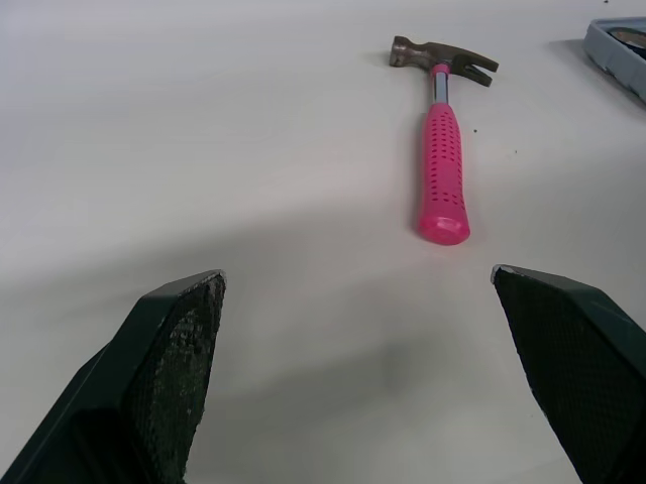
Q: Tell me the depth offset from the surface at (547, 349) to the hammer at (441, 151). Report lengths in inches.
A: 4.6
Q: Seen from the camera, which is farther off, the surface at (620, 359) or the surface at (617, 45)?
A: surface at (617, 45)
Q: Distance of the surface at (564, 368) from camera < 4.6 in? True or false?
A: true
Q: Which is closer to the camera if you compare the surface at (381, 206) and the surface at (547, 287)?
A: surface at (547, 287)
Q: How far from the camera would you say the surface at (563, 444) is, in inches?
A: 2.9
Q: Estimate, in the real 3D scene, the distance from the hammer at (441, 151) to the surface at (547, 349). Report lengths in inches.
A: 5.3
